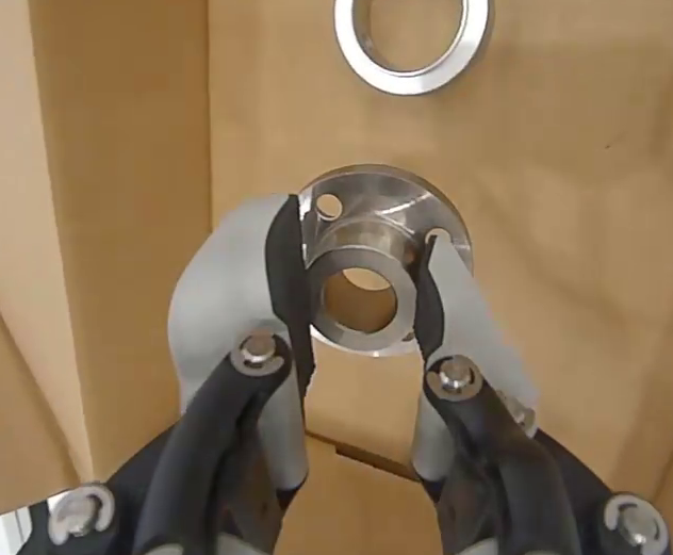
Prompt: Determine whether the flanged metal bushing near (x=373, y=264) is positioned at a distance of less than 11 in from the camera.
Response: Yes

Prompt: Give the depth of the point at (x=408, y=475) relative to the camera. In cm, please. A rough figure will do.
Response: 23

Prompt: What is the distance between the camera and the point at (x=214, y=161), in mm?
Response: 216

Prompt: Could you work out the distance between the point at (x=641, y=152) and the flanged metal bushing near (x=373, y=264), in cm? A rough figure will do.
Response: 10

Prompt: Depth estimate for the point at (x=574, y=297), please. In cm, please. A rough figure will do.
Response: 18

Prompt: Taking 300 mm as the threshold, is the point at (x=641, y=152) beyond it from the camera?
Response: No

